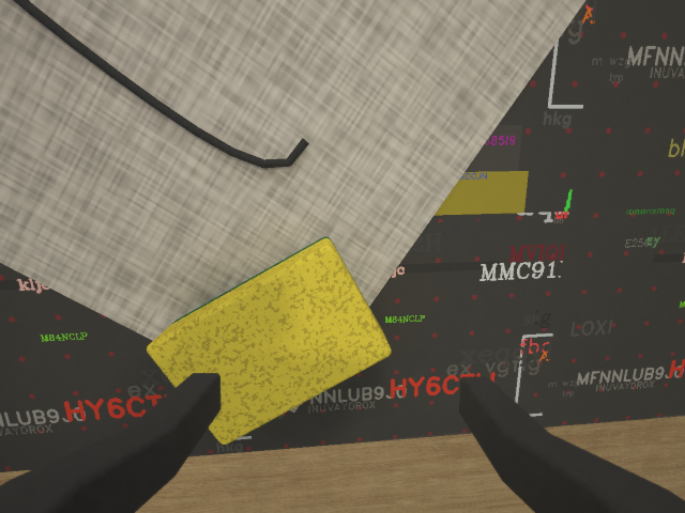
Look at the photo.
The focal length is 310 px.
the spot at pixel (359, 117) approach depth from the gripper tips = 78 mm.
forward gap from the jaw tips along the gripper's axis to the sponge = 55 mm.
delta to the spot at pixel (177, 253) (gripper frame) = 96 mm left / 41 mm up / 78 mm forward.
wrist cam up-down from the gripper axis to the spot at pixel (359, 117) = 118 mm up.
offset from gripper axis to the spot at pixel (410, 78) = 38 mm right / 138 mm up.
